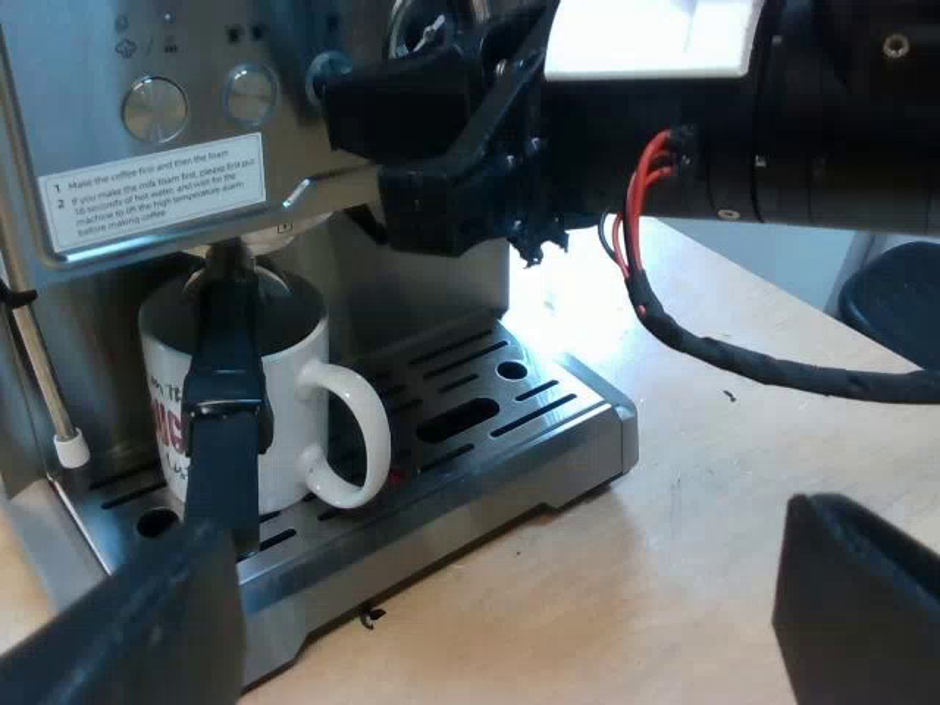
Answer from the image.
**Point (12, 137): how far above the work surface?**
Relative to the work surface, the height of point (12, 137) is 27.1 cm.

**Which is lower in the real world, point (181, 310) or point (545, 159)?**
The one that's lower is point (181, 310).

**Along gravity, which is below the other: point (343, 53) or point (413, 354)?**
Of point (343, 53) and point (413, 354), point (413, 354) is lower.

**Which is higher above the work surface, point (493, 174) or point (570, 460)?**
Of point (493, 174) and point (570, 460), point (493, 174) is higher.

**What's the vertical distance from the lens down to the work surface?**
The camera is 37.9 cm above the work surface.

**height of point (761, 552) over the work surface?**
Measured up from the work surface, point (761, 552) is at 0.0 cm.

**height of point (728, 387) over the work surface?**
Measured up from the work surface, point (728, 387) is at 0.0 cm.

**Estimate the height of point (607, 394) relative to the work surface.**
Relative to the work surface, the height of point (607, 394) is 5.5 cm.

